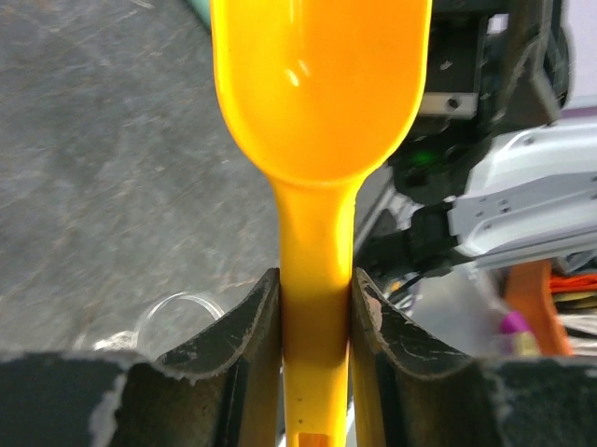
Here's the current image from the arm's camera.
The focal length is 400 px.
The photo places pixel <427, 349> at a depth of 7.6cm.
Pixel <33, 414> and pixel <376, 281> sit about 56.4cm from each other.
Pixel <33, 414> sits 3.2cm from the camera.
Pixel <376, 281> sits 57.6cm from the camera.
